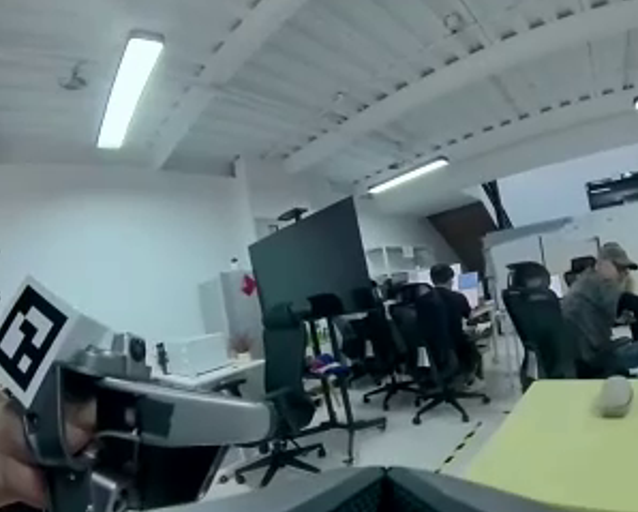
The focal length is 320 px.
1. please estimate depth for pixel (268, 337)
(in feet) Round it.
8
2. please estimate depth for pixel (275, 196)
(in feet) Round it.
13
3. please estimate depth for pixel (611, 365)
(in feet) Round it.
4
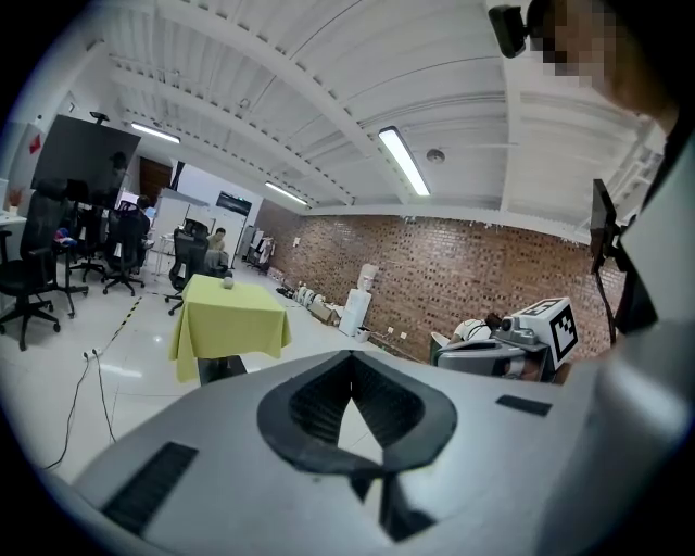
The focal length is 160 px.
4. please estimate depth for pixel (266, 268)
(in feet) Round it.
19
5. please estimate depth for pixel (306, 232)
(in feet) Round it.
16
6. please estimate depth for pixel (416, 288)
(in feet) Round it.
9
